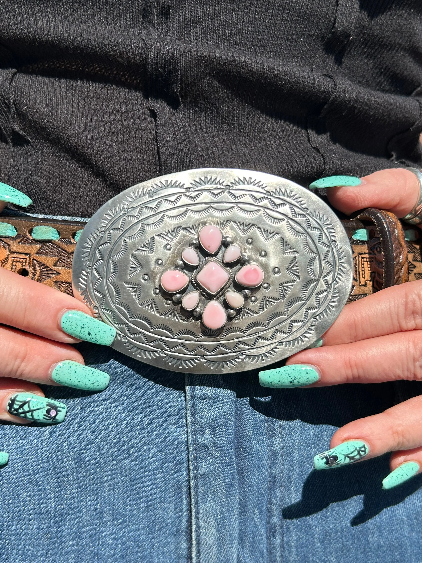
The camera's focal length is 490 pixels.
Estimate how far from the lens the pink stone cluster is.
Somewhere near 164 millimeters.

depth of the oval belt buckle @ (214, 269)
163 millimeters.

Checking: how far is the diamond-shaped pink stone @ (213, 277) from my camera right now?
It's about 164 millimeters away.

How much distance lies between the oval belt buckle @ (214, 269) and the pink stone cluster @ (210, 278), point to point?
Somewhere around 3 millimeters.

